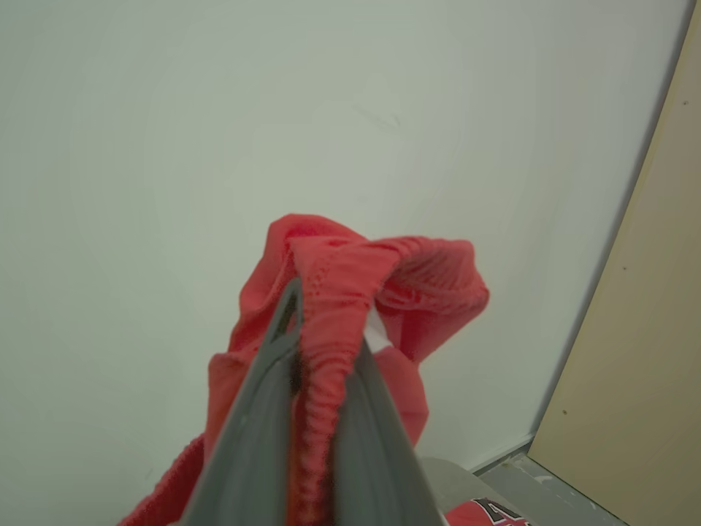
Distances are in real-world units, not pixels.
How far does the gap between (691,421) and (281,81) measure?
119.2cm

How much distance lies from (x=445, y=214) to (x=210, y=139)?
0.39 m

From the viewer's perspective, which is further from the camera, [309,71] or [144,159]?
[309,71]

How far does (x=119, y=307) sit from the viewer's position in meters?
0.35

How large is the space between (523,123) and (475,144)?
0.12 m

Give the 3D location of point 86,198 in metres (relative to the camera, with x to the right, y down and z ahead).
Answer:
(-0.246, -0.062, 0.305)

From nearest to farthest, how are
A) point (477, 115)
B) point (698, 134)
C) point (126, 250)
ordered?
point (126, 250), point (477, 115), point (698, 134)

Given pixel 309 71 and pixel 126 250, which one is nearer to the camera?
pixel 126 250

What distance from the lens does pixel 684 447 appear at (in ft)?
2.97

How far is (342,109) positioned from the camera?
0.44 meters

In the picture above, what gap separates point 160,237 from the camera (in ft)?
1.18

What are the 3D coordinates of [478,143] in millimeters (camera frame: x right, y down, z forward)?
(202, -189, 595)

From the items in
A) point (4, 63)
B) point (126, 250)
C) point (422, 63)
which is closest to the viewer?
point (4, 63)

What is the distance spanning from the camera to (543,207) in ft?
2.51

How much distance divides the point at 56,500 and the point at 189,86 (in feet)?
1.56

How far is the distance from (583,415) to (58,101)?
1.37m

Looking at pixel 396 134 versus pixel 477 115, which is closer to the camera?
pixel 396 134

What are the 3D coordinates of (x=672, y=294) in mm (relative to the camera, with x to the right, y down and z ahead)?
(784, 78, 924)

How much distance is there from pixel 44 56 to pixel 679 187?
3.993ft

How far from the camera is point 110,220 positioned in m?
0.32

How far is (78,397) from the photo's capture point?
339 mm

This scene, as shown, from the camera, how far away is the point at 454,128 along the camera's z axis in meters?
0.55

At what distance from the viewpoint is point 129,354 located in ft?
1.20
